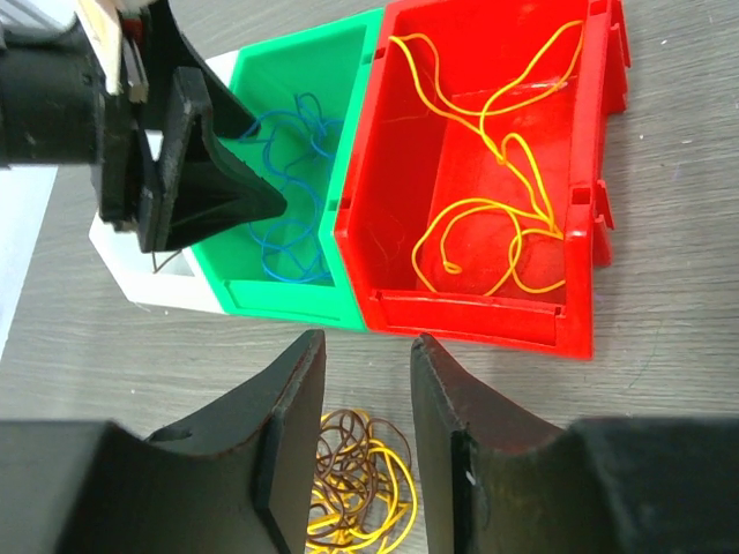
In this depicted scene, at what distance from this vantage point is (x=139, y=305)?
0.463 meters

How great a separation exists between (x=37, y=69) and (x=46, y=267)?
1.537ft

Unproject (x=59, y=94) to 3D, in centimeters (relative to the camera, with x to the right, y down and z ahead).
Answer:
(-12.3, -7.3, 19.9)

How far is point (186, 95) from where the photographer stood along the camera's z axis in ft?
0.626

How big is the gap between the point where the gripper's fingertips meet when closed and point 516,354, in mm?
143

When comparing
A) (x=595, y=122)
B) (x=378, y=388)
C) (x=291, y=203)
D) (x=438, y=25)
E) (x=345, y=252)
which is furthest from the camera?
(x=291, y=203)

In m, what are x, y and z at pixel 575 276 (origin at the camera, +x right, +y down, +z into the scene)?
(0.082, 0.000, 0.198)

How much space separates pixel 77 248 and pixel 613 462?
628 mm

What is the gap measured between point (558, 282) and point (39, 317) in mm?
557

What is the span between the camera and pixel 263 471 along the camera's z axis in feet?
0.218

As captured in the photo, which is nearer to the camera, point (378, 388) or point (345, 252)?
point (345, 252)

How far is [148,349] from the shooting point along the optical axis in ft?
1.432

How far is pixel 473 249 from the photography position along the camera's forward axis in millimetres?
292

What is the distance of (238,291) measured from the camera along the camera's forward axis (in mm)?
333

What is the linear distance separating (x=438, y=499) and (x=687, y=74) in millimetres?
278

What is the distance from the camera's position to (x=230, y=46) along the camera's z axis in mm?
510

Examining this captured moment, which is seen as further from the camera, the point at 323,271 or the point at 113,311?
the point at 113,311

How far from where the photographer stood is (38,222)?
634mm

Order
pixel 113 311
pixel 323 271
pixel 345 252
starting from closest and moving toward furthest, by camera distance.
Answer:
pixel 345 252 → pixel 323 271 → pixel 113 311

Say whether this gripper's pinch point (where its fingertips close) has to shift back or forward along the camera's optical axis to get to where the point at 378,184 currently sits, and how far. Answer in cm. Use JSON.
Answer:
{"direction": "forward", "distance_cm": 11.7}

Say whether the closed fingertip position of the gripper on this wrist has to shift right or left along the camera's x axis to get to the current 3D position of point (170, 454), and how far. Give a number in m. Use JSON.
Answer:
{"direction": "left", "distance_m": 0.016}

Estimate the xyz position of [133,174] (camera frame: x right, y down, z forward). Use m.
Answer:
(-0.108, -0.047, 0.228)

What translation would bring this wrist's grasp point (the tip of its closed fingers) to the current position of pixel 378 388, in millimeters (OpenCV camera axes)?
(7, 48, 155)

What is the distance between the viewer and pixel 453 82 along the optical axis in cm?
31.8

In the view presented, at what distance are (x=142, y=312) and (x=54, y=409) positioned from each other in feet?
0.479

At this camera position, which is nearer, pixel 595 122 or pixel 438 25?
pixel 595 122

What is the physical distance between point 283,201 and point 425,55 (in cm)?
12.0
